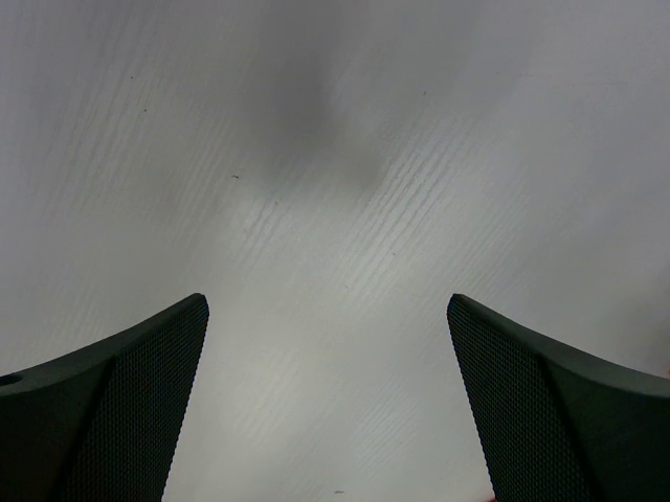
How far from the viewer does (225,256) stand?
18.7 cm

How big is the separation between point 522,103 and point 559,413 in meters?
0.131

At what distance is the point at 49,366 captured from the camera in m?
0.085

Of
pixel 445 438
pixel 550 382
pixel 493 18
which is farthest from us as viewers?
pixel 445 438

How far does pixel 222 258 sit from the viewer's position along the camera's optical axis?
18.8 cm

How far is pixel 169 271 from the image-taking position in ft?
0.615

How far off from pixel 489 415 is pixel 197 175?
136 mm

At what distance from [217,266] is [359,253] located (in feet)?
0.218

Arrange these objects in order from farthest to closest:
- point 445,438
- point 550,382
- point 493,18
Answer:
point 445,438, point 493,18, point 550,382

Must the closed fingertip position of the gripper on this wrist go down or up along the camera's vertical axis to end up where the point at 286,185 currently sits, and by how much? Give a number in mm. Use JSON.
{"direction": "up", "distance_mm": 47}

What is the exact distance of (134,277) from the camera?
187 millimetres

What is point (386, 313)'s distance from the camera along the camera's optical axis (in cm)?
21.7

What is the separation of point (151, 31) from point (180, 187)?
0.057 m

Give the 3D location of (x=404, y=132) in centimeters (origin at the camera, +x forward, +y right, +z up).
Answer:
(16.7, 2.8, 4.9)

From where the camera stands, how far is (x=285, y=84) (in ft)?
0.499

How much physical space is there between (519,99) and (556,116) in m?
0.020

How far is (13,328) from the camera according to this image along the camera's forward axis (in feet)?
0.634

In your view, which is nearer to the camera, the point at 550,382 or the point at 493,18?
the point at 550,382

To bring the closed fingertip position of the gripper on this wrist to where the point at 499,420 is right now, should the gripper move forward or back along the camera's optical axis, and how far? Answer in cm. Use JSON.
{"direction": "back", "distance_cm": 4.0}

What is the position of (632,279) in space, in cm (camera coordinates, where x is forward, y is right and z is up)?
(22.8, 16.7, -1.5)

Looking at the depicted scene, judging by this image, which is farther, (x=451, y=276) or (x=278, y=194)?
(x=451, y=276)

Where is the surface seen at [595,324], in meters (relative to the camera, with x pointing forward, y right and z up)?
(0.244, 0.155, -0.043)

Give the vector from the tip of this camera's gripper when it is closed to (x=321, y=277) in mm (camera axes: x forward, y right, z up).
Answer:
(51, -4, 6)

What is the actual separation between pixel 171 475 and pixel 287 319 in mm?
150

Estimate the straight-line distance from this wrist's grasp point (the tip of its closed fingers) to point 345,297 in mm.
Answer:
60

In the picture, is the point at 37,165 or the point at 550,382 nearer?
the point at 550,382

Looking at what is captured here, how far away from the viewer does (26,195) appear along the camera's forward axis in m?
0.162
